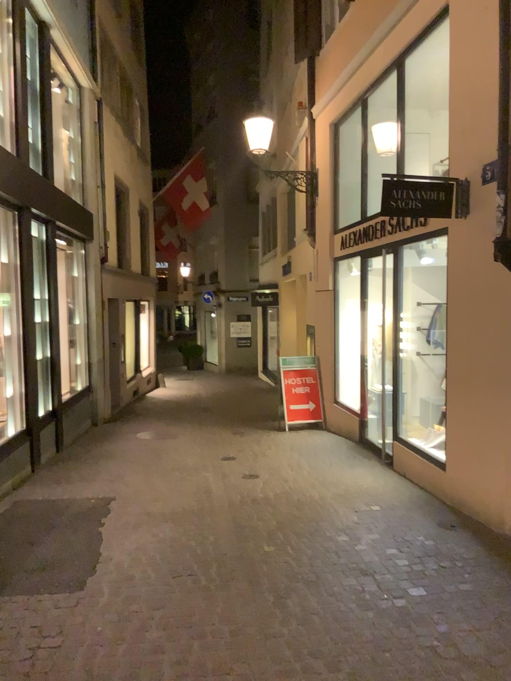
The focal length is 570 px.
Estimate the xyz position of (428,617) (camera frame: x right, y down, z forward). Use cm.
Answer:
(93, 153, 304)

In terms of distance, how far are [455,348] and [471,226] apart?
3.33ft

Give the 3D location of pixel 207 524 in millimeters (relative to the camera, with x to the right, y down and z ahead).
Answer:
(-380, 1551, 4594)

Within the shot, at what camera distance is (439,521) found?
4562 mm

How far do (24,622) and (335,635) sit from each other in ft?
5.47

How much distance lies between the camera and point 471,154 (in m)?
4.45

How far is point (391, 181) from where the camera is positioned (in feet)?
14.8

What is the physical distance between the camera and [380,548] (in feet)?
13.1

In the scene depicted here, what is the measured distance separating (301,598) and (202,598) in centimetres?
58

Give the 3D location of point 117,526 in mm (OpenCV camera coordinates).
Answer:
(-1095, 1545, 4512)

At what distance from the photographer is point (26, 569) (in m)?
3.73

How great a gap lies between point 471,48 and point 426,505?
148 inches

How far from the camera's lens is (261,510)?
4902 mm

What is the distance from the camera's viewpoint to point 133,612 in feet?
10.4

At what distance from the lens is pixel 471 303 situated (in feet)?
15.1

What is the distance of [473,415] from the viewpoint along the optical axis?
15.1 ft
